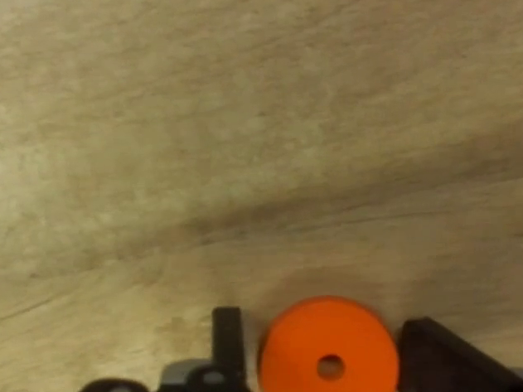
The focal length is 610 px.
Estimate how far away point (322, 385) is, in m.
0.155
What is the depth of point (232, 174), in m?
0.167
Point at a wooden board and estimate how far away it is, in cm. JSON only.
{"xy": [13, 164], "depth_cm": 17.3}
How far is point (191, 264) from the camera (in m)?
0.171
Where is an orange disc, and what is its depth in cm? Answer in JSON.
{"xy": [330, 355], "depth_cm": 15.6}
